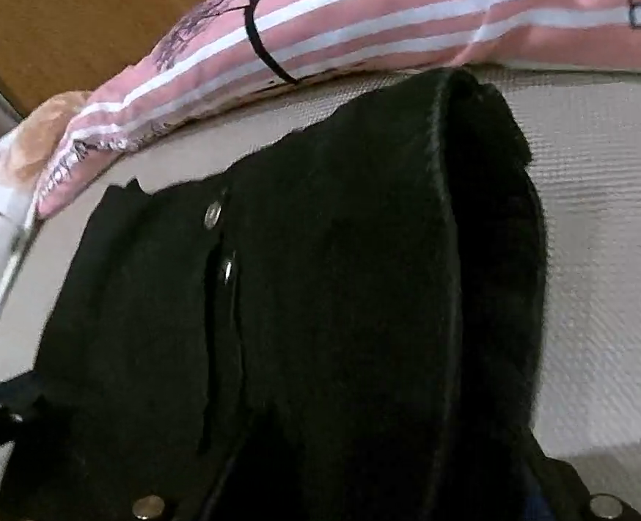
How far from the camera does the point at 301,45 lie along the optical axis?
0.230m

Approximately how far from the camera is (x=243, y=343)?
0.131 metres

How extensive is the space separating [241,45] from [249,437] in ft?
0.729

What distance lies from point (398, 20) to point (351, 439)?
7.43 inches

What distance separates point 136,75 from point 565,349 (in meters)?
0.363

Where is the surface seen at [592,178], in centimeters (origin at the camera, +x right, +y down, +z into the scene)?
(10.1, -3.3, 14.8)

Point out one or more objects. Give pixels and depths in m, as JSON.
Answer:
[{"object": "pants", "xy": [342, 282], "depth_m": 0.102}]

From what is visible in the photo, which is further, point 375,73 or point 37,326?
point 37,326

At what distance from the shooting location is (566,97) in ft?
0.572

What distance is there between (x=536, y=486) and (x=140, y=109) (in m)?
0.352

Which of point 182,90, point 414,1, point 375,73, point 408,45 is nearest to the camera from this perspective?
point 414,1

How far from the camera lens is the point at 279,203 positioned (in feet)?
0.431

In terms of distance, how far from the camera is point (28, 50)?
0.616m

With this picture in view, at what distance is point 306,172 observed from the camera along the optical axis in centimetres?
12.4

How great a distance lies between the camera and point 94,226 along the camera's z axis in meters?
0.260

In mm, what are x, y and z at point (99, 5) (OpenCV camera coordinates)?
(-307, -347, 493)

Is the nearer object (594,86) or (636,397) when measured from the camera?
(636,397)

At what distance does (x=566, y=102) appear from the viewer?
0.567 feet
